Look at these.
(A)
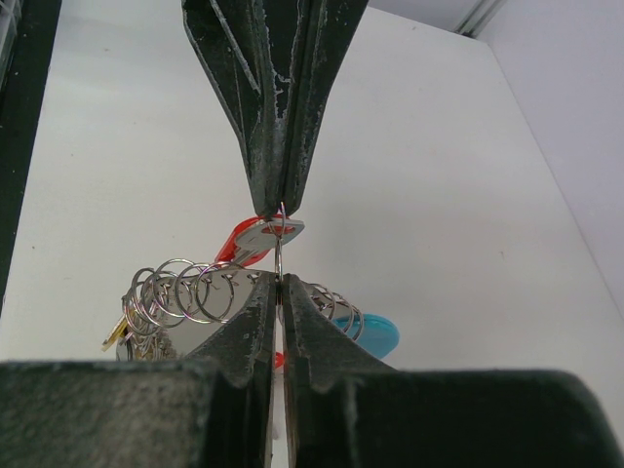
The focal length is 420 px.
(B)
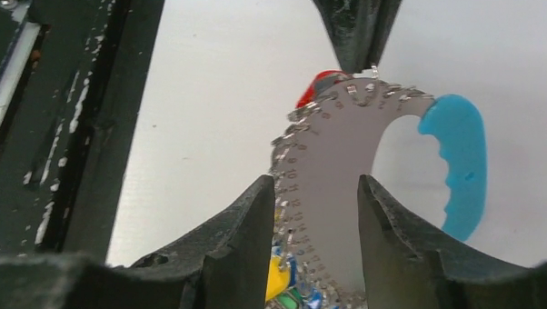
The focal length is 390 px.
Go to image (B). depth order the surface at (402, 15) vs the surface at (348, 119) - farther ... The surface at (402, 15).
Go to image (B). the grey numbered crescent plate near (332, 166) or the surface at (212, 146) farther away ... The surface at (212, 146).
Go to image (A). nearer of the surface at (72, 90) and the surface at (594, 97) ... The surface at (72, 90).
